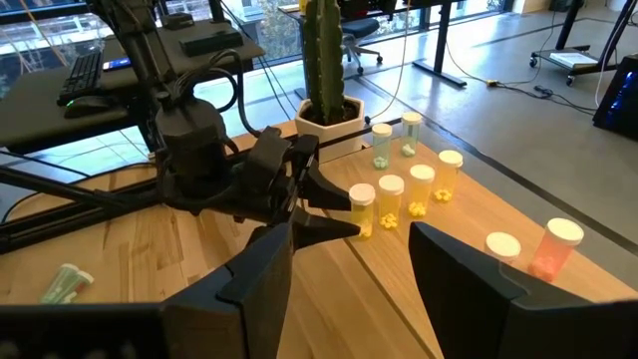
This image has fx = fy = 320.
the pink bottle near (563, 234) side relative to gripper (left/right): right
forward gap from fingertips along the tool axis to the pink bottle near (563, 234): 14.1 cm
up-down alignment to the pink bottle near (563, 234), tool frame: 8.4 cm down
